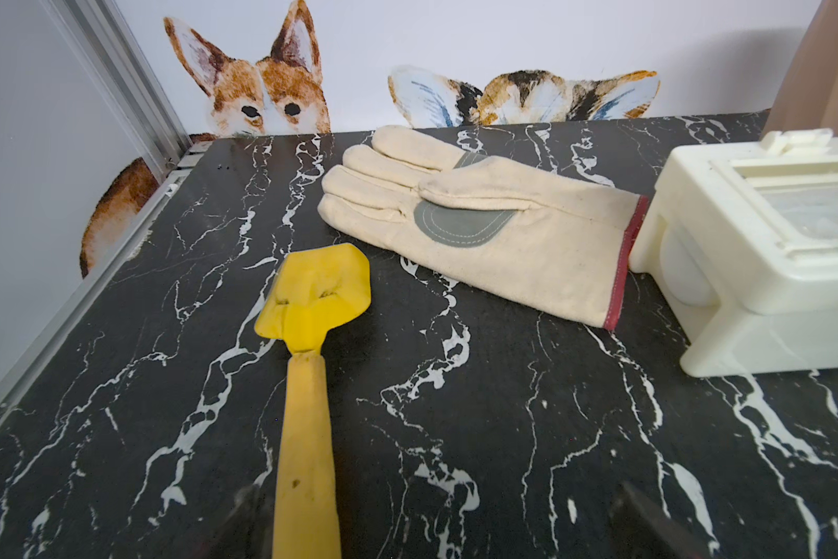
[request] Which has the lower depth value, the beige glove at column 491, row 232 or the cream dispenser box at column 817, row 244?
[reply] the cream dispenser box
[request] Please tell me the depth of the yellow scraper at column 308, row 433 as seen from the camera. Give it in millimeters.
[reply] 146 mm
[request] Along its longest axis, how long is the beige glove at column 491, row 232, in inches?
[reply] 9.1 in
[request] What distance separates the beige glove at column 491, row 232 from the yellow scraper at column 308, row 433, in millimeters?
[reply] 173 mm
